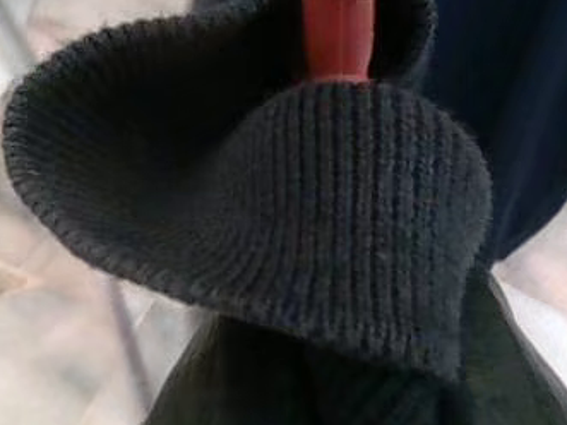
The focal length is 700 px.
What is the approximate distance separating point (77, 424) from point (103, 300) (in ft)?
0.513

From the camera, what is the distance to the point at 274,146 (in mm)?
64

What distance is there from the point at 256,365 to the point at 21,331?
880 mm

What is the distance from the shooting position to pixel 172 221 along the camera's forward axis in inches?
2.75

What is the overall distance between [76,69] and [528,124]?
545 millimetres

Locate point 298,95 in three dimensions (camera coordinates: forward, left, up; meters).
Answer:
(0.063, -0.001, 0.011)

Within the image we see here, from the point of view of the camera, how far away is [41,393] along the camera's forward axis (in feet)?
2.713

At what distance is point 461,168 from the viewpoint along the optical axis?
6.4cm

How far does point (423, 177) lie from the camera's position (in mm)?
61

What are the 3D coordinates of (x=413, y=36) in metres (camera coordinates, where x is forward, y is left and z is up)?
(0.081, -0.015, 0.021)

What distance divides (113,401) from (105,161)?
0.801m

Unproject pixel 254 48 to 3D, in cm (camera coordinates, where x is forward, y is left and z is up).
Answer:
(7.6, 0.3, 1.8)

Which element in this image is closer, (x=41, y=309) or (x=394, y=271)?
(x=394, y=271)

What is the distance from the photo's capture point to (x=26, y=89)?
6.6 centimetres

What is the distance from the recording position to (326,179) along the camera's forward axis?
0.060 m

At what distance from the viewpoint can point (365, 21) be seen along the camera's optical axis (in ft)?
0.225

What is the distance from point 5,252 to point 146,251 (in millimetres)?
939

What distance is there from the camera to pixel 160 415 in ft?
0.215

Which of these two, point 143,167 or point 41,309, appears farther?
point 41,309

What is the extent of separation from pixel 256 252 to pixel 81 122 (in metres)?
0.024

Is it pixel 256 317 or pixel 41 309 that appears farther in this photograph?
pixel 41 309
